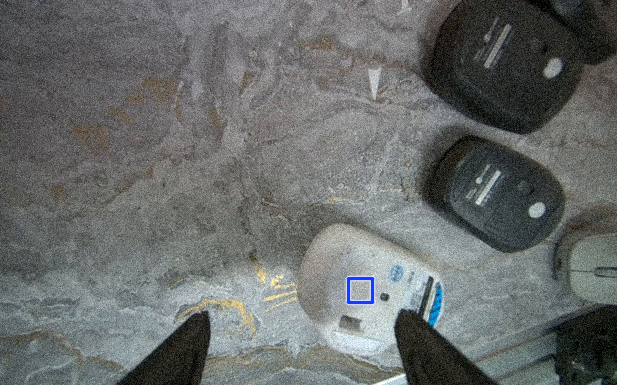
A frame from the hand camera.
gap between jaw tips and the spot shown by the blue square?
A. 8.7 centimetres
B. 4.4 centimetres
B
